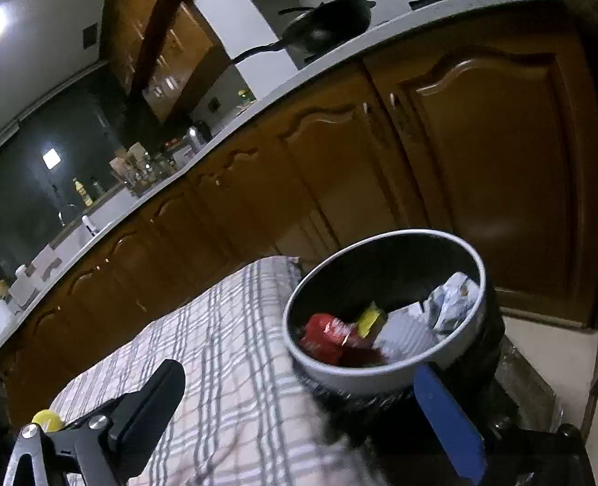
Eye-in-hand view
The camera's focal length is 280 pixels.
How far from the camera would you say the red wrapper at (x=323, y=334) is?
25.1 cm.
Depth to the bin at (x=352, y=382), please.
18.9 cm.
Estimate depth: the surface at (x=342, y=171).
79.2 cm.
